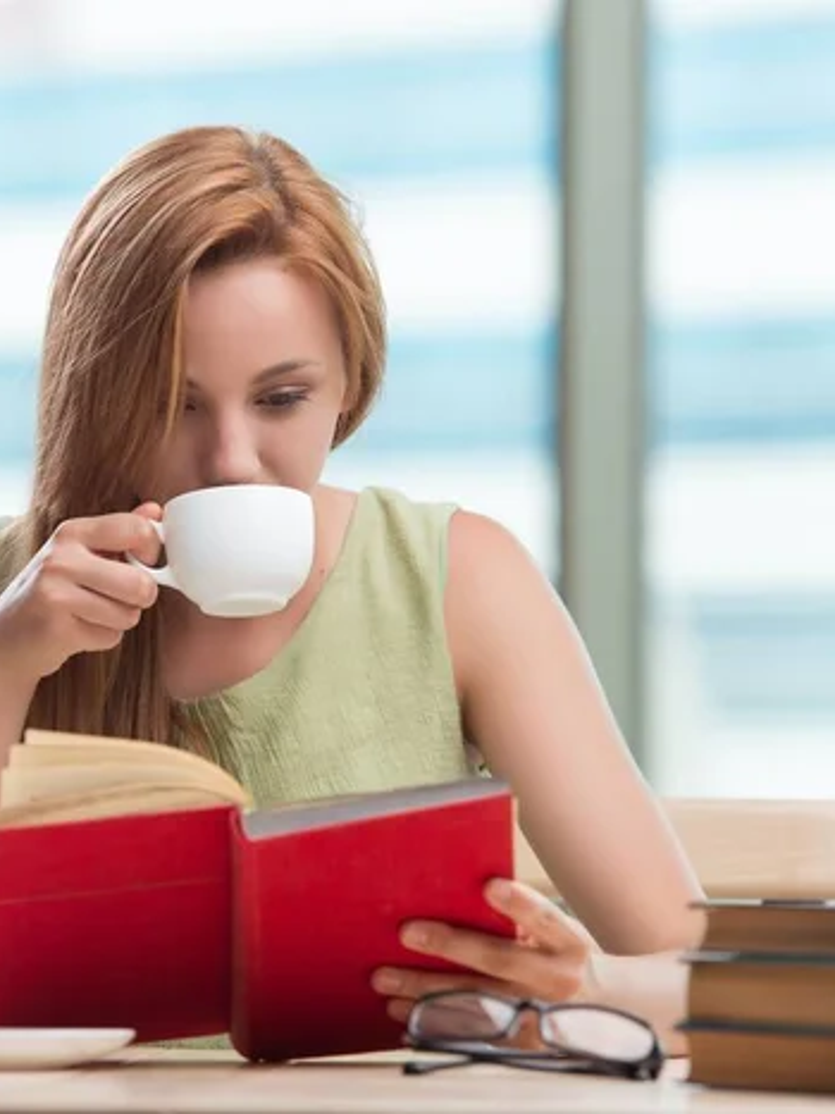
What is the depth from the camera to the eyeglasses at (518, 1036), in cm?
295.2
